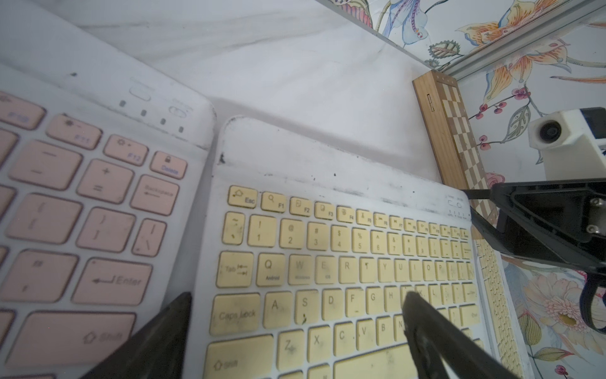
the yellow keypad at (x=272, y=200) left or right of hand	left
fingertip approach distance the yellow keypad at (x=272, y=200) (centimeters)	3.1
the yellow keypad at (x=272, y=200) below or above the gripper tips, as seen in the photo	above
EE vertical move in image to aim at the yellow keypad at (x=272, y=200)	up
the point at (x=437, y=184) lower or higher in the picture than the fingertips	higher
